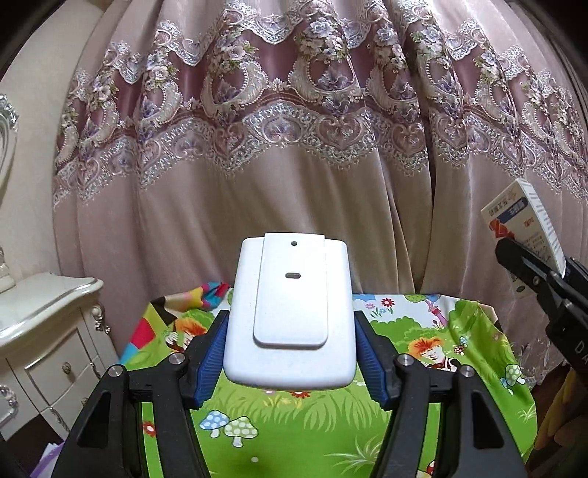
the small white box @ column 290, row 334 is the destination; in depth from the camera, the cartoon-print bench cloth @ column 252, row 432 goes closer
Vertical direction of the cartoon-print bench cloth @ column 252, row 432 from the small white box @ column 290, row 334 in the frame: down
